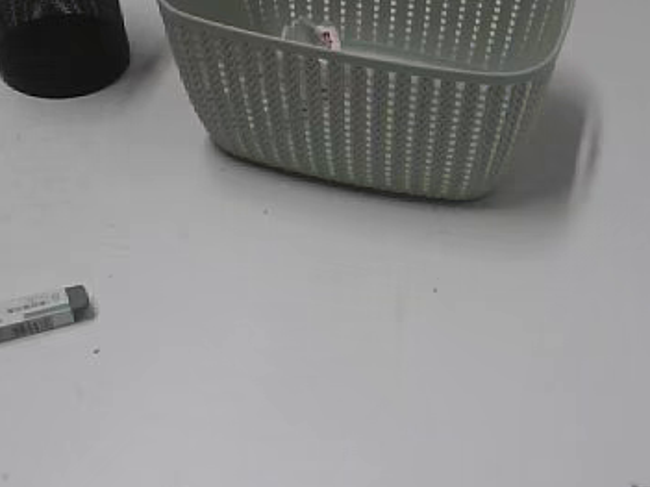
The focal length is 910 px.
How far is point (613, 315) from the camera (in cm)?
46.3
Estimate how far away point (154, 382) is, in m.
0.42
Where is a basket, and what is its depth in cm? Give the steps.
Location: (423, 100)
Endpoints: (184, 83), (547, 83)
Size in the image = 547 - 184 = 363 px
Real size ~ 18.8 cm
Depth = focal length * real size / size in the image = 910 * 18.8 / 363 = 47.1 cm
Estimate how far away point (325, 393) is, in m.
0.42
